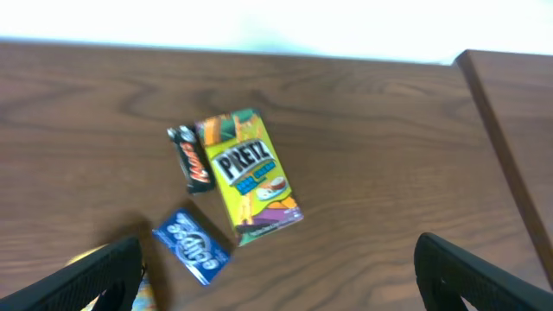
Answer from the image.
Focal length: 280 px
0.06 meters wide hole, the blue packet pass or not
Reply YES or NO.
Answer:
YES
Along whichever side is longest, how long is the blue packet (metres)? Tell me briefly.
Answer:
Roughly 0.074 meters at its longest.
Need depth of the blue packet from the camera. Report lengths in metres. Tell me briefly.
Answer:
Maybe 0.283 meters.
